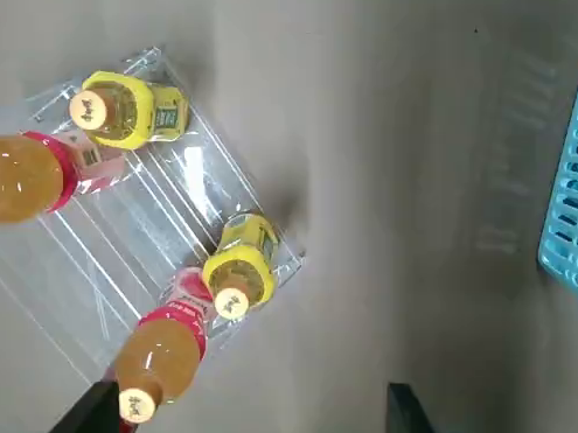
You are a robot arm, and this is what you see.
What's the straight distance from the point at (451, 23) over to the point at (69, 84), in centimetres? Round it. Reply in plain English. In the real scene, the point at (451, 23) and the point at (69, 84) are separated by 45 centimeters, point to point.
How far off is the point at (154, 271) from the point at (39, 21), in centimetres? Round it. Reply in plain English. From the point at (39, 21) to the point at (154, 271) it is 33 centimeters.
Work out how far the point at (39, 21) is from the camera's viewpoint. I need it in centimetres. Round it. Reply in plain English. From where the picture was taken, the point at (39, 21) is about 53 centimeters away.
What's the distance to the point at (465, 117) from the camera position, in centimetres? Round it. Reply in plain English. The range from the camera to the point at (465, 117) is 55 centimeters.
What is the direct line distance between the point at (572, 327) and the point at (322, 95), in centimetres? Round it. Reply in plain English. The estimated distance from the point at (322, 95) to the point at (572, 327) is 46 centimeters.
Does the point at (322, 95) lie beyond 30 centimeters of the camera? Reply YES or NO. YES.
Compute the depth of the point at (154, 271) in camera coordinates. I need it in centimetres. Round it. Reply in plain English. The point at (154, 271) is at a depth of 60 centimeters.
